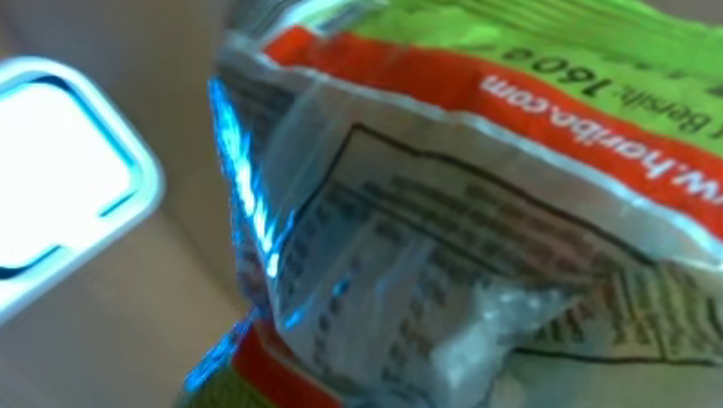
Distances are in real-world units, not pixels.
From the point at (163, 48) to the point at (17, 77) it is 85 millimetres.
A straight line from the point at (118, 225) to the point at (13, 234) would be 43 millimetres long.
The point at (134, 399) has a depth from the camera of 349 millimetres.
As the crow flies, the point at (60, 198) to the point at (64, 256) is 27 millimetres.
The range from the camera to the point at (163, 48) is 348 millimetres.
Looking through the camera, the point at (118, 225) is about 293 millimetres away.
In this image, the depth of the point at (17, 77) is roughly 283 millimetres.
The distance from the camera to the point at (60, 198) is 283 millimetres.
